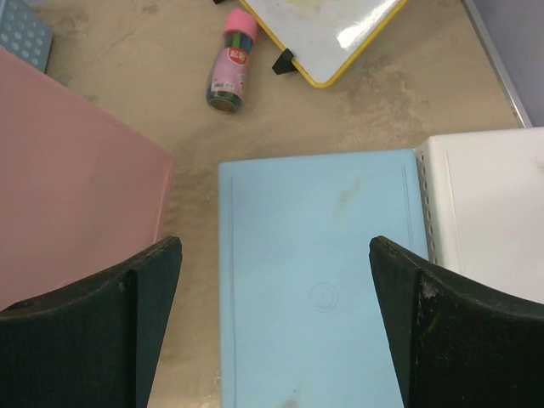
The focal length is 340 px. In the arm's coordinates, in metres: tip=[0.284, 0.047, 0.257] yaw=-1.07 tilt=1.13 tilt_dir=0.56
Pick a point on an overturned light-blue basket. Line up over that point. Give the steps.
Overturned light-blue basket: pixel (314, 280)
Going straight down, the gripper lands at: (296, 265)
Error right in the image ≈ 0.016 m
Error up in the image ≈ -0.014 m
Image right, in the arm's axes = (cos(yaw), sin(yaw)) = (cos(-1.07), sin(-1.07)) = (0.480, -0.877)
Image up, in the arm's axes = (-sin(yaw), cos(yaw)) = (0.877, 0.480)
Move = error right × image right + error up × image up = 0.016 × (0.480, -0.877) + (-0.014) × (0.877, 0.480) = (-0.005, -0.021) m
Target = tip + move = (0.284, 0.047) + (-0.005, -0.021) = (0.279, 0.026) m
Distance to move = √((-0.005)² + (-0.021)²) = 0.022 m
Already lined up (within 0.02 m)? 0.022 ≥ 0.02, so no
